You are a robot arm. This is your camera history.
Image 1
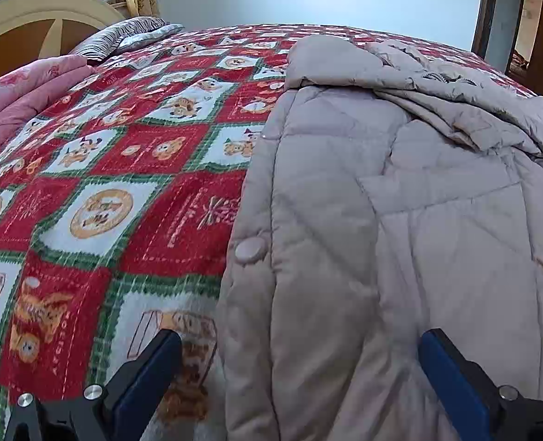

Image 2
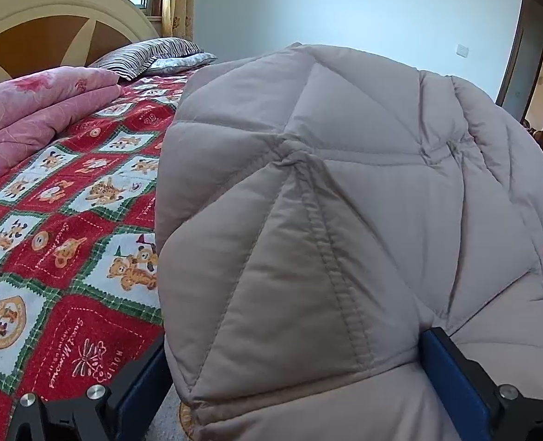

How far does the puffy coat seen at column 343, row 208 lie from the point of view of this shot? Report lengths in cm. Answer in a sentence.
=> It's about 9.2 cm away.
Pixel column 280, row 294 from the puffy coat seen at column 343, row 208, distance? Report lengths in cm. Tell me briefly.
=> 3.5 cm
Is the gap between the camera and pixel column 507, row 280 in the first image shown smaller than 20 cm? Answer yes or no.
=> Yes.
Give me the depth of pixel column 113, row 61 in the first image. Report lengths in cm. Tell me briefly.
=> About 82.5 cm.
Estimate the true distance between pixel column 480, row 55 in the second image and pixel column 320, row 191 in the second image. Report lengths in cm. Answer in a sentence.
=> It comes to 258.9 cm.
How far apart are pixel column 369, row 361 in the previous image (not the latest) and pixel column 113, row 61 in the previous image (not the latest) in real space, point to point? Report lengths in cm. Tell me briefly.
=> Somewhere around 117.5 cm.
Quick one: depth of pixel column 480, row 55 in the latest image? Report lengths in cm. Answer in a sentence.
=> It's roughly 155.5 cm from the lens.
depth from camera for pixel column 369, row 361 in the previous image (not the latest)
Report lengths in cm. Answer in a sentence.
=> The camera is 8.4 cm from pixel column 369, row 361 in the previous image (not the latest).
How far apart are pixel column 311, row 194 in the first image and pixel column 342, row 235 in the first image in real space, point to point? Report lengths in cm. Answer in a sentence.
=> The distance is about 2.7 cm.
